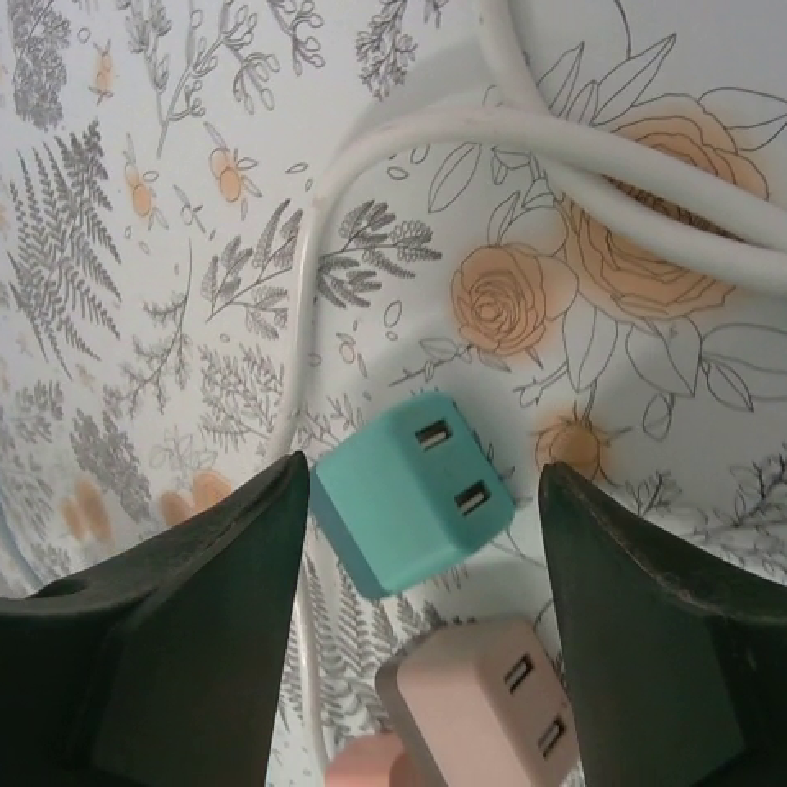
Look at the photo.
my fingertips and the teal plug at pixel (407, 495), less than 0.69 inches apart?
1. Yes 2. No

1. Yes

